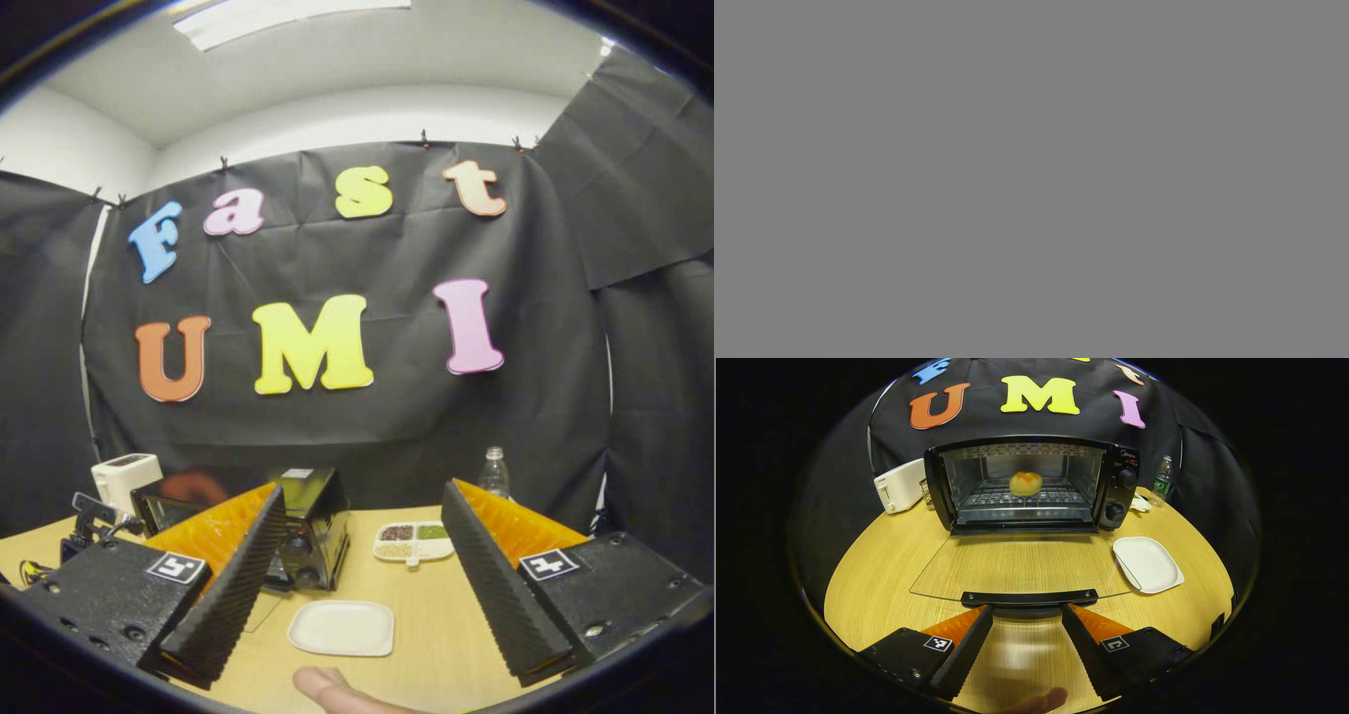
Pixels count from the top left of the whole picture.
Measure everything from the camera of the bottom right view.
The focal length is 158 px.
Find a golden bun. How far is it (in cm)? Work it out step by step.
Location: (1026, 483)
Opposite edges: (1008, 484), (1042, 484)
Size in the image = 1042 − 1008 = 34 px
Physical size ≈ 6.3 cm
Depth = focal length × physical size ÷ size in the image = 158 × 6.3 ÷ 34 = 29.3 cm
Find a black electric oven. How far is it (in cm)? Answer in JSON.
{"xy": [1111, 486], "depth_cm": 19.7}
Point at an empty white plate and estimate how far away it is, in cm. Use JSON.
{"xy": [1147, 564], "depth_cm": 20.9}
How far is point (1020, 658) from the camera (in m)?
0.121
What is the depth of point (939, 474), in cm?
18.8
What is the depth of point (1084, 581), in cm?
20.0
